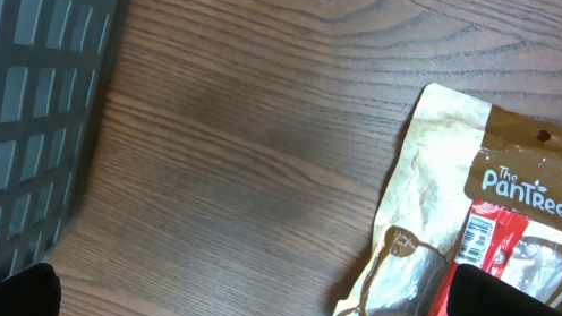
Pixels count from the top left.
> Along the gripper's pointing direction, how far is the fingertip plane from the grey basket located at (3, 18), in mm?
78 millimeters from the fingertips.
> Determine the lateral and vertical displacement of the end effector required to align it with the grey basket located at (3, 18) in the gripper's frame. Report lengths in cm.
Shift 9.3 centimeters to the left and 5.8 centimeters up.
